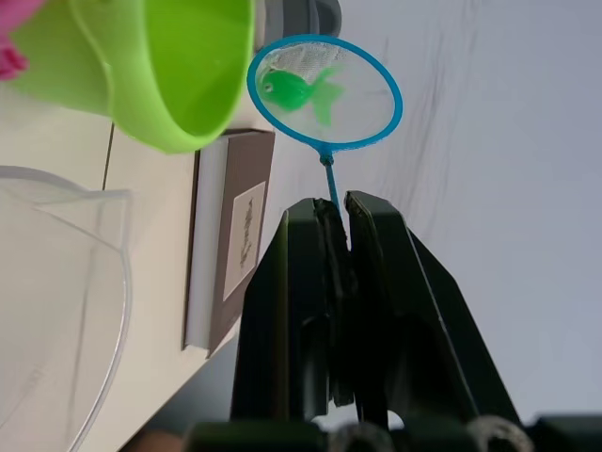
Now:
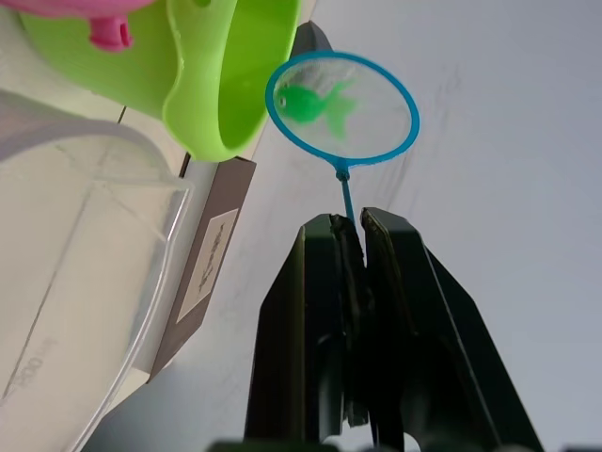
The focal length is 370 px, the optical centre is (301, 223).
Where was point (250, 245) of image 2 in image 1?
hidden
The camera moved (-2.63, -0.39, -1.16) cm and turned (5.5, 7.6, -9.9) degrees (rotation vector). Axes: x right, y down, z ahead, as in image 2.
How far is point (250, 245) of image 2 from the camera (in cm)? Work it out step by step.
In image 1: hidden, so can't triangulate
Depth by eye ≈ 66.0 cm
